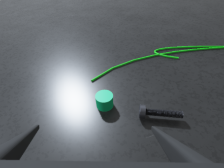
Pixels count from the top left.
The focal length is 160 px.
the cap seen at (104, 100) depth	0.23 m
the bolt seen at (159, 113) depth value	0.22 m
the spot at pixel (113, 58) vs the spot at pixel (41, 41) closest	the spot at pixel (113, 58)
the spot at pixel (175, 0) camera distance	0.64 m
the spot at pixel (191, 12) camera depth	0.53 m
distant one of the spot at pixel (105, 7), the spot at pixel (46, 27)	the spot at pixel (105, 7)
